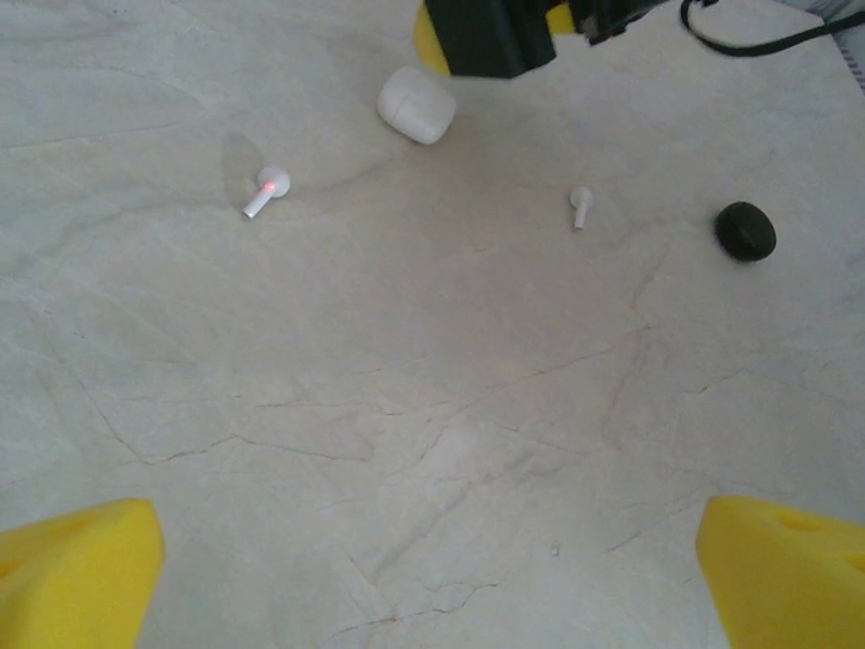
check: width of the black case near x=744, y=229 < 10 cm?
Yes.
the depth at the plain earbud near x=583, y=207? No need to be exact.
The plain earbud near x=583, y=207 sits about 36 cm away.
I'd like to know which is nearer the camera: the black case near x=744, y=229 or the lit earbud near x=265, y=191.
The nearer one is the lit earbud.
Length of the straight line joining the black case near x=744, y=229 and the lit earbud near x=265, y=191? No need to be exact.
35 cm or so.
